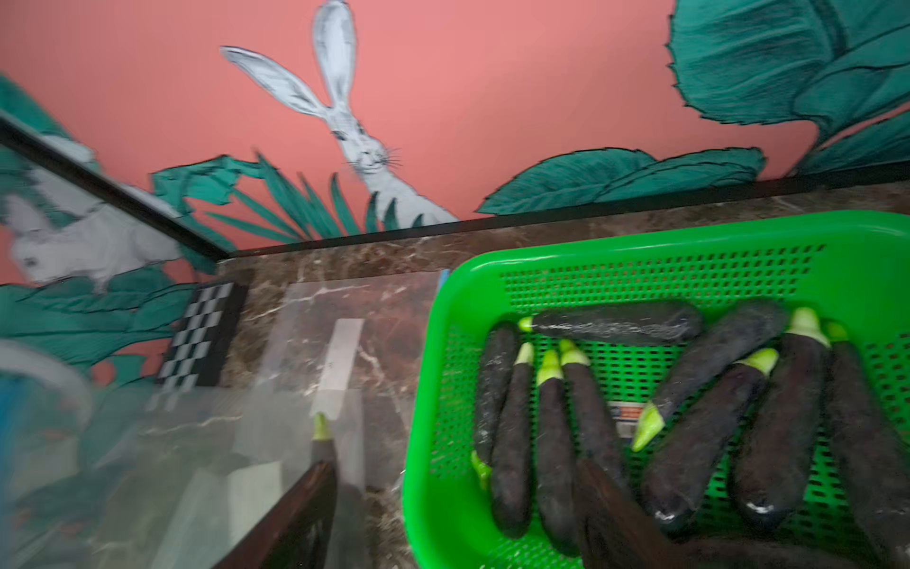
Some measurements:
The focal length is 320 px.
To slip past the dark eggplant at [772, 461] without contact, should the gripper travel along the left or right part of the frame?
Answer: Left
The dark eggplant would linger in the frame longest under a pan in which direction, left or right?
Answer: Right
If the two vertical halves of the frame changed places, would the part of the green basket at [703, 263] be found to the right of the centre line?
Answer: No
